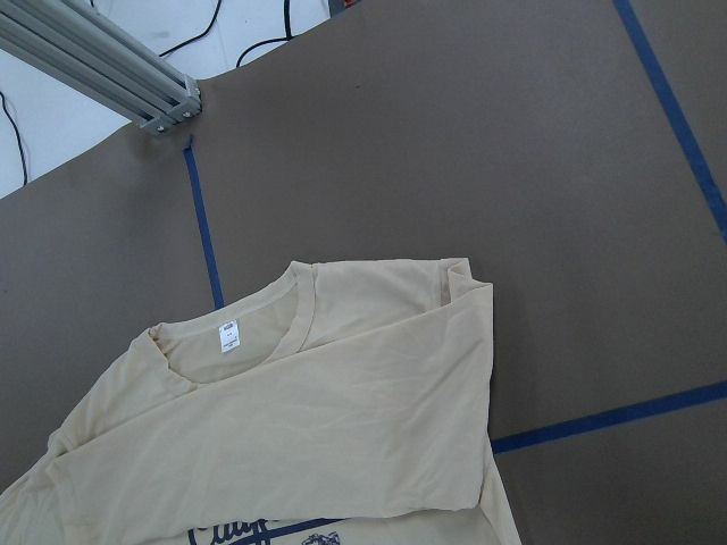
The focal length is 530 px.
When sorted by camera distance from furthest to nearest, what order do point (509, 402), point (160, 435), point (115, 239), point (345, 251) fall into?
point (115, 239)
point (160, 435)
point (345, 251)
point (509, 402)

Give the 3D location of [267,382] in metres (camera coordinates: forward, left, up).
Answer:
(0.449, 0.083, -0.095)

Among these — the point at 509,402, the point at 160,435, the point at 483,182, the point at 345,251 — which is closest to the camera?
the point at 509,402

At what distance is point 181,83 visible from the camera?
499 mm

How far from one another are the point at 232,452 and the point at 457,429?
198 millimetres

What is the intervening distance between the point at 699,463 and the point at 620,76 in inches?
10.77

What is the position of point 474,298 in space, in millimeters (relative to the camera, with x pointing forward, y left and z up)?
(384, -80, -20)

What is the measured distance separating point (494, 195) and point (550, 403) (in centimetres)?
16.0

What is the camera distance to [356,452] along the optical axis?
1.339ft

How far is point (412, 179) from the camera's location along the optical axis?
43.7 cm

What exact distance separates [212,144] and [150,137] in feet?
0.267

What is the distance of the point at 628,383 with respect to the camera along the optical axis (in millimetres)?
354

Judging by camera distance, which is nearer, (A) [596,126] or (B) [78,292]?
(A) [596,126]

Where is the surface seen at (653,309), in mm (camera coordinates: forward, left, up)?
(356, -196, -26)

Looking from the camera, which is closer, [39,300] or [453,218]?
[453,218]

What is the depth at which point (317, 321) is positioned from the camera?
0.444 m

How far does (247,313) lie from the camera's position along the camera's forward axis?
47.2cm

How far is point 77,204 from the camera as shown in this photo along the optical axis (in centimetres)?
57.7

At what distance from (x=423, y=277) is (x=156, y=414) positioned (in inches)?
11.08

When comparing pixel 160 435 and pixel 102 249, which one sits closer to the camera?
pixel 160 435

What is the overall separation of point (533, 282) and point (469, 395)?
9.6 centimetres

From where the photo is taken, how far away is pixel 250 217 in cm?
49.0

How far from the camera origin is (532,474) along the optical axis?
0.366m
